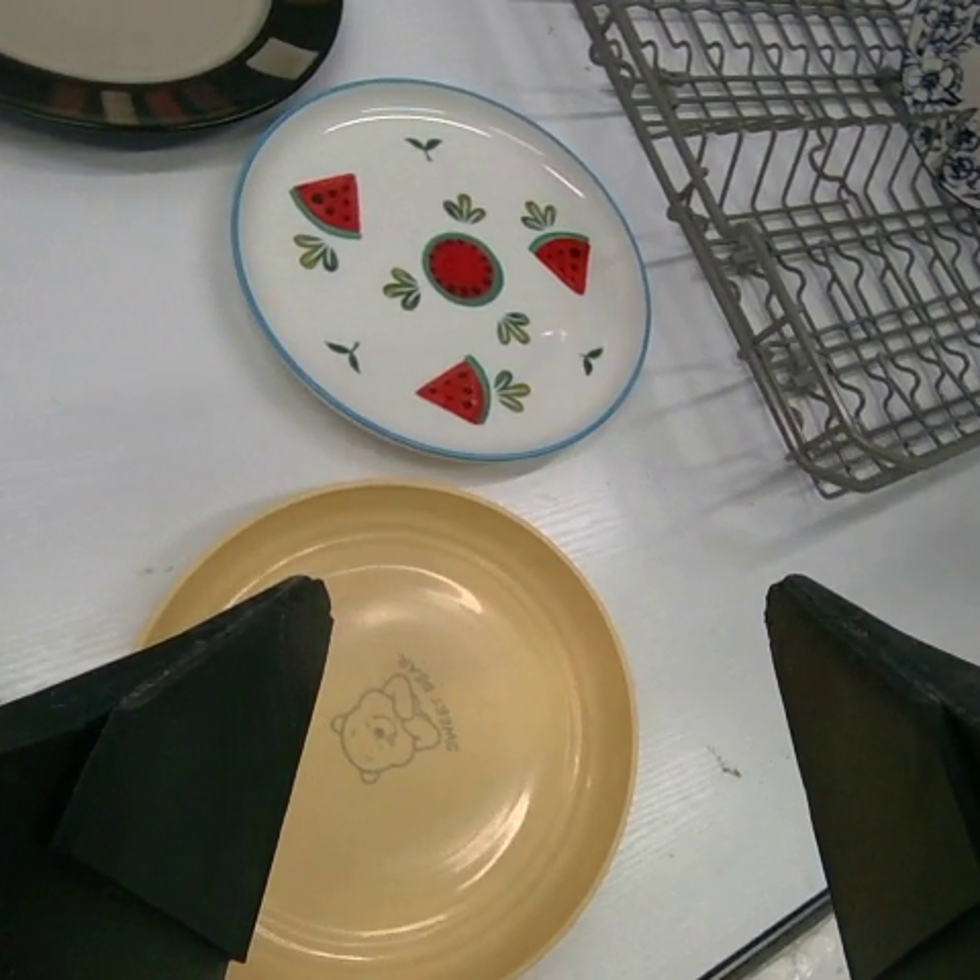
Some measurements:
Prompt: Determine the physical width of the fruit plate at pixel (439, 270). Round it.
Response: 8 inches

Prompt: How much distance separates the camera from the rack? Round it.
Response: 21 inches

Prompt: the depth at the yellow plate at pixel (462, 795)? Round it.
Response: 13 inches

